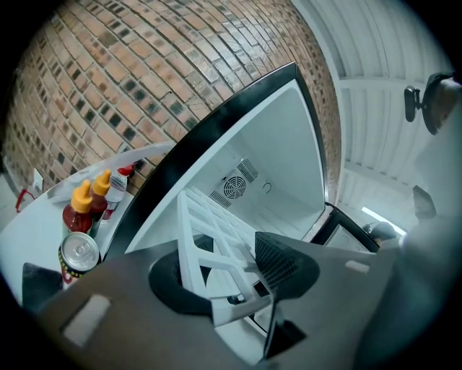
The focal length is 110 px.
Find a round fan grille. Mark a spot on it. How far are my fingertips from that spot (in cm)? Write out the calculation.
Where the fingertips would meet: pixel (239, 232), depth ≈ 11.0 cm
Round fan grille: pixel (234, 186), depth ≈ 35.8 cm
Ahead = object depth − fingertip depth = 35.8 − 11.0 = 24.8 cm
Right of the fingertips ≈ 0.1 cm
Down from the fingertips ≈ -3.9 cm
Straight-line distance = √(ahead² + right² + down²) = √(24.8² + 0.1² + (-3.9)²) = 25.1 cm
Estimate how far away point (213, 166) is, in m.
0.315
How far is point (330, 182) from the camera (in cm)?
127.0
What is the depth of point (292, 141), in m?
0.192
